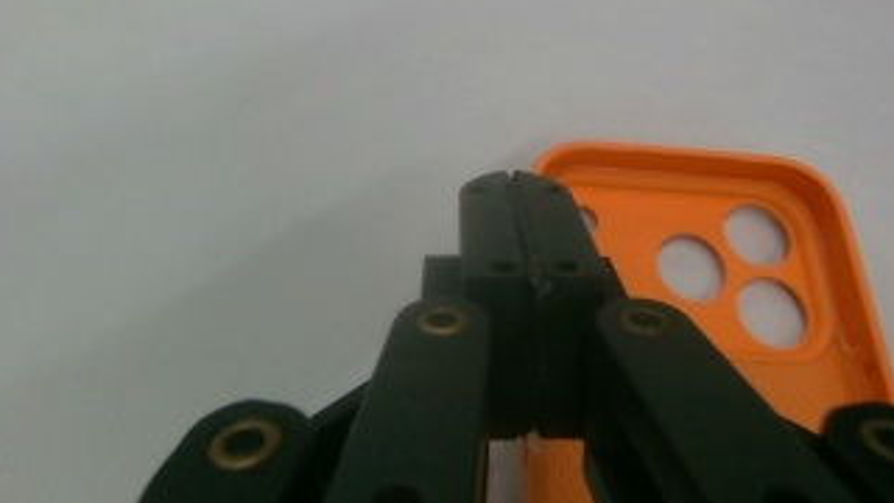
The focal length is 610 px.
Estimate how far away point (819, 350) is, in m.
0.136
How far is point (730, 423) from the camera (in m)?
0.054
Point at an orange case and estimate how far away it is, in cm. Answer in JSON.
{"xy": [657, 194], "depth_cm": 15.3}
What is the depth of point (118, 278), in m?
0.132
